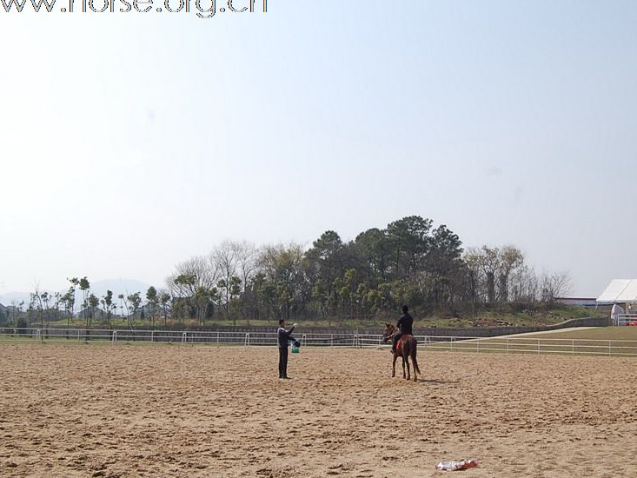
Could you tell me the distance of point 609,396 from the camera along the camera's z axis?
49.1ft

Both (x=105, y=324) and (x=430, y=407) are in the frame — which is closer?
(x=430, y=407)

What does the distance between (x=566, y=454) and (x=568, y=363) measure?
57.7ft

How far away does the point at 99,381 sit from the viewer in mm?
16945

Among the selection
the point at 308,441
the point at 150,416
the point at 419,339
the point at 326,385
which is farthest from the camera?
the point at 419,339

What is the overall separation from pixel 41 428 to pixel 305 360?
1680cm

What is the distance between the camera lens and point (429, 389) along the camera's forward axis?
16167 mm

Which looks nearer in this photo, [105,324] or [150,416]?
[150,416]

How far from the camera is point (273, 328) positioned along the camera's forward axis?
216ft

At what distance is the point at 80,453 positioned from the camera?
8682 millimetres

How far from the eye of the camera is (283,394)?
1507 cm

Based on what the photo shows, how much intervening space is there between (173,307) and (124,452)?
68.0 meters

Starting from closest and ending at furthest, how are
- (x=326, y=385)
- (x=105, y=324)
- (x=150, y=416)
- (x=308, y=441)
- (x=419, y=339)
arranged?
(x=308, y=441) → (x=150, y=416) → (x=326, y=385) → (x=419, y=339) → (x=105, y=324)

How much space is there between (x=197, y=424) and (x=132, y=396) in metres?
3.79

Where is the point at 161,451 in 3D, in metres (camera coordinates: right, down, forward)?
(-2.01, 2.71, 8.85)

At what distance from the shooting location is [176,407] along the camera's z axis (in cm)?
1281

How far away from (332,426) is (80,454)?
3911 mm

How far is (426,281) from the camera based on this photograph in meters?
78.2

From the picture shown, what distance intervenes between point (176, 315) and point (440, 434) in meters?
66.7

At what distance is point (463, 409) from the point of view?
42.1 ft

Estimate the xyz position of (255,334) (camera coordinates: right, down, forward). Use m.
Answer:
(-3.74, 5.61, 40.86)

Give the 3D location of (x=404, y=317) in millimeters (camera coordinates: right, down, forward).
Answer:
(2168, 1986, 17509)
